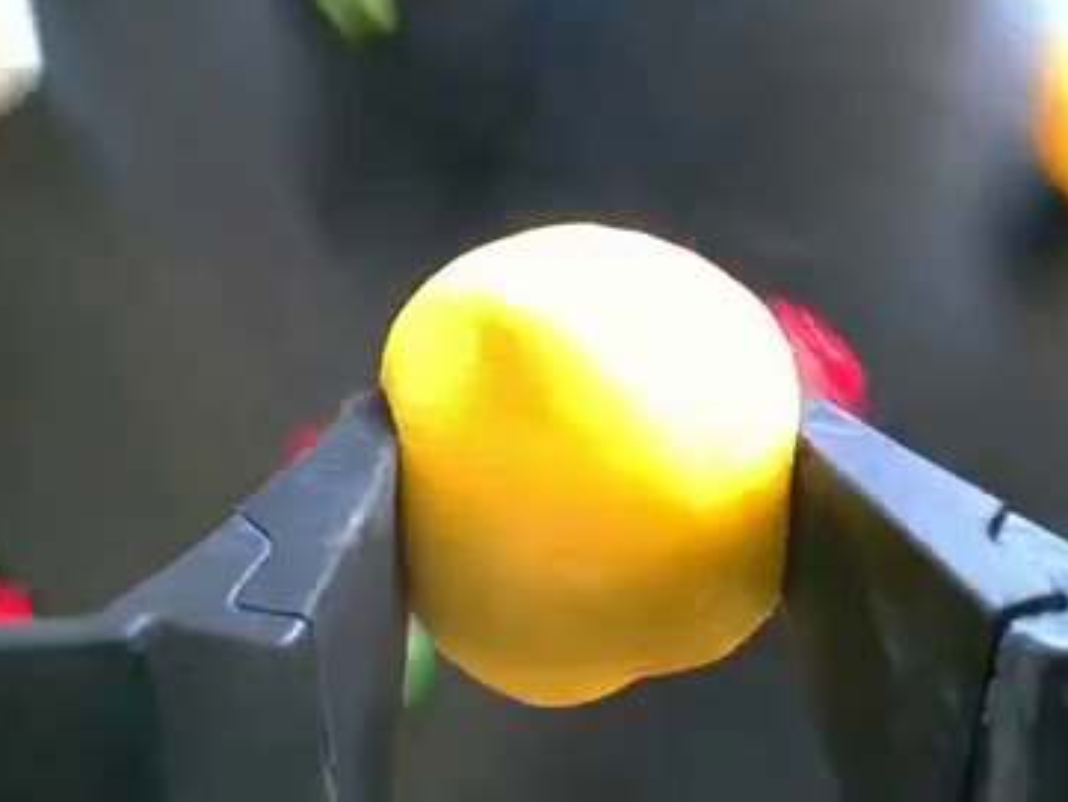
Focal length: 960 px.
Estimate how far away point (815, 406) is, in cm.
9.9
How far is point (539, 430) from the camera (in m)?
0.086
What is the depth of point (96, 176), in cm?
35.3
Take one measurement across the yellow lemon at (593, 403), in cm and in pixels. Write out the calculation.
True size ≈ 4.6 cm
Edges: (569, 223), (630, 681)
Size in pixels = sqrt((630 - 569)^2 + (681 - 223)^2) = 462 px
